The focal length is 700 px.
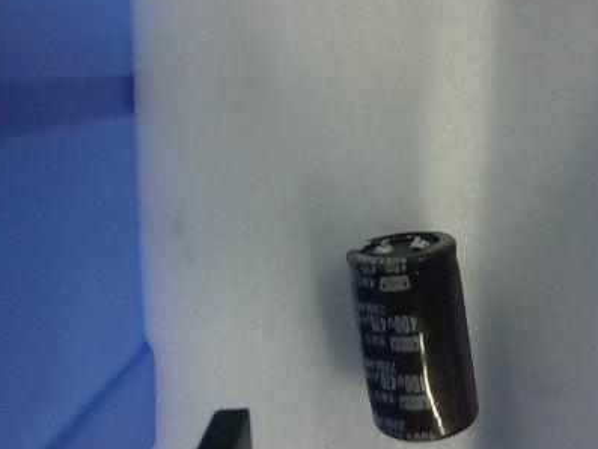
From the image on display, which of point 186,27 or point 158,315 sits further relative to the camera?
point 158,315

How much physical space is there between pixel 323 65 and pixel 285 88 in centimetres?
1.3

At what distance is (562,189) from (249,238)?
96 millimetres

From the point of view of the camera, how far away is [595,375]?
0.209m

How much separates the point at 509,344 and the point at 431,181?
56 mm

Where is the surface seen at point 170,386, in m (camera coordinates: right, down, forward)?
(-0.040, 0.051, 0.233)

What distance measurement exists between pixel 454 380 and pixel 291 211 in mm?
68

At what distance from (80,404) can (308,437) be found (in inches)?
2.84

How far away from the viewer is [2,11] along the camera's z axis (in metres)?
0.150

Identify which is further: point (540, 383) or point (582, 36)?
point (540, 383)

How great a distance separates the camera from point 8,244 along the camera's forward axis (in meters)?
0.160

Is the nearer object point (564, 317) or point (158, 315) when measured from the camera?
point (564, 317)

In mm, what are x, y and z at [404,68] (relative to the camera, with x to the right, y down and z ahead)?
(30, -45, 198)

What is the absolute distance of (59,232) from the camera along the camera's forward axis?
18.0 cm

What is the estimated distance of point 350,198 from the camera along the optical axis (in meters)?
0.210

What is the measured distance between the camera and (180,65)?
209 millimetres

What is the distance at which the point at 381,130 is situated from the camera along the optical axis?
203 mm

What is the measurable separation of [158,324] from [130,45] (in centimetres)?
8.7

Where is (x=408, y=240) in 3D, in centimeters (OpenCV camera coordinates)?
(3.2, 0.5, 20.4)

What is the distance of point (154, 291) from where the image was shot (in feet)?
0.743

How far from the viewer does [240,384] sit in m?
0.229
